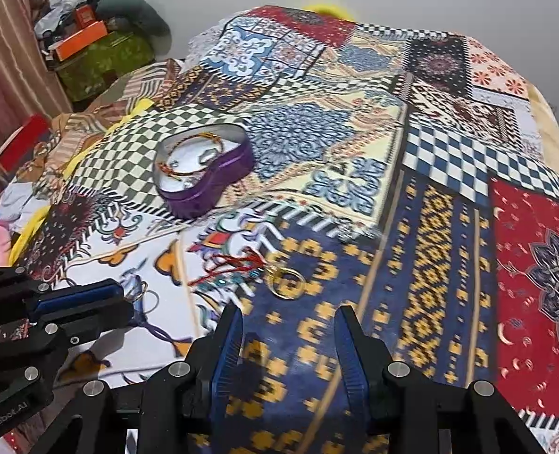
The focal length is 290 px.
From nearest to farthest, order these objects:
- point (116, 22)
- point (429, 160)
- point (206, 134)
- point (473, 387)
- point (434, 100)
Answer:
point (473, 387)
point (429, 160)
point (206, 134)
point (434, 100)
point (116, 22)

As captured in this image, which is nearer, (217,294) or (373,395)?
(373,395)

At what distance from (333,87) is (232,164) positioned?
20.6 cm

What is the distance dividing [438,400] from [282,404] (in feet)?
0.231

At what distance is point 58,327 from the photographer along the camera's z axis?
0.332 ft

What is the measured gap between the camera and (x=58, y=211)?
32.7cm

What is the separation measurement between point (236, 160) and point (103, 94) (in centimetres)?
107.3

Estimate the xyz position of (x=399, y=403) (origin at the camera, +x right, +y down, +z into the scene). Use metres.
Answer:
(0.032, 0.046, 0.062)

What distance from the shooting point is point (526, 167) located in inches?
8.68

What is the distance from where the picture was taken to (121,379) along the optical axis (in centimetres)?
11.5

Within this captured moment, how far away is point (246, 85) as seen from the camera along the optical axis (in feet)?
1.517

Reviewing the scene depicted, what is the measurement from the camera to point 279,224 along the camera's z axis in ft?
0.602

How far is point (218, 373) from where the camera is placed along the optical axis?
77mm

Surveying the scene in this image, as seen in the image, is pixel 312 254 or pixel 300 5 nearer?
pixel 312 254

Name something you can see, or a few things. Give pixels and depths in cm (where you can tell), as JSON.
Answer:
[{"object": "patchwork bedspread", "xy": [435, 194], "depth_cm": 19.9}, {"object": "gold ring", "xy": [287, 283]}, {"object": "red cord bracelet", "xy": [229, 268]}]

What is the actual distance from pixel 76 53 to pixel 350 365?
169.4cm

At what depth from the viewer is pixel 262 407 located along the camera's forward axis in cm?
10.8

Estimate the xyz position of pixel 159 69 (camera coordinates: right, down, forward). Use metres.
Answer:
(-0.434, -0.579, 0.884)
